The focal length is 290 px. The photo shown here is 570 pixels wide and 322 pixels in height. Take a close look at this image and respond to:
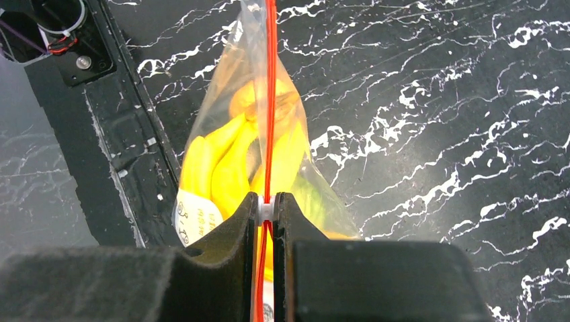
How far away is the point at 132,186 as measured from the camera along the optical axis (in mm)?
377

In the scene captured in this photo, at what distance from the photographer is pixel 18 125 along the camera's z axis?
1.261 ft

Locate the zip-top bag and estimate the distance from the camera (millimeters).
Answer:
(222, 134), 203 millimeters

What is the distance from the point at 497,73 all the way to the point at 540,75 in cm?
6.3

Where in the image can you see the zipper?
(270, 100)

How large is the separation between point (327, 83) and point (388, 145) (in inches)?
4.69

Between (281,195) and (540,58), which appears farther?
(540,58)

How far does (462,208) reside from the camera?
382mm

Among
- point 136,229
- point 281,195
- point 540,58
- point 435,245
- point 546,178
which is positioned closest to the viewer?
point 435,245

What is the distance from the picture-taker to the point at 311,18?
0.419 metres

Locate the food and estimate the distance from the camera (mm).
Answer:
(208, 168), 194 mm

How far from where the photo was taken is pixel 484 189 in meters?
0.386

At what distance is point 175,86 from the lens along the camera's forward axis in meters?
0.398

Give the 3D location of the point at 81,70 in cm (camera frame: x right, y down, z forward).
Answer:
(-27.8, -12.7, 39.3)

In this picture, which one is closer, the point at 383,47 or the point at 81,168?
the point at 81,168

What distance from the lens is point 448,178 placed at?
388 millimetres

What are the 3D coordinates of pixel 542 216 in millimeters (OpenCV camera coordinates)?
(341, 70, 383)

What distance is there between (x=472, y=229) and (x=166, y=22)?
1.659 ft

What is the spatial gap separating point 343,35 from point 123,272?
0.443 m

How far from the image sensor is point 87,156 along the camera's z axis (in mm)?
379
